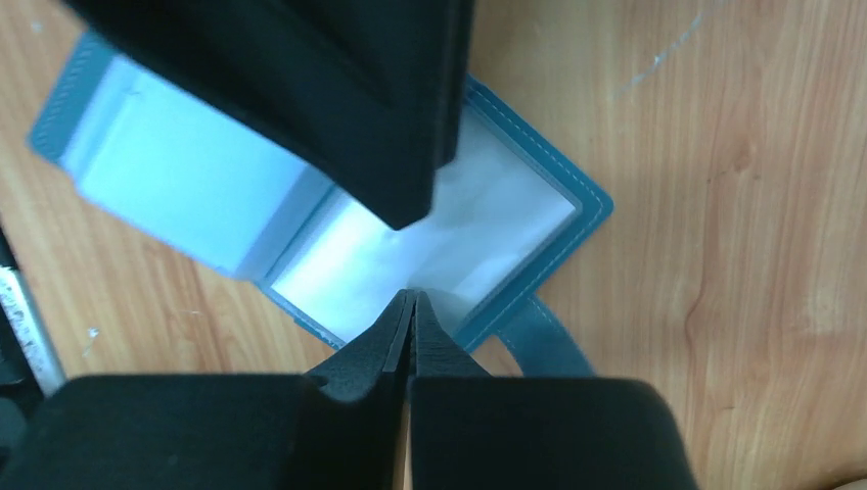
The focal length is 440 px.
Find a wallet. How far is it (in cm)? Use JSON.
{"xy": [224, 189], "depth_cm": 13.3}
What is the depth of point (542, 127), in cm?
14.0
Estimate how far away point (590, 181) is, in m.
0.141
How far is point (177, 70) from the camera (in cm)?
7.1
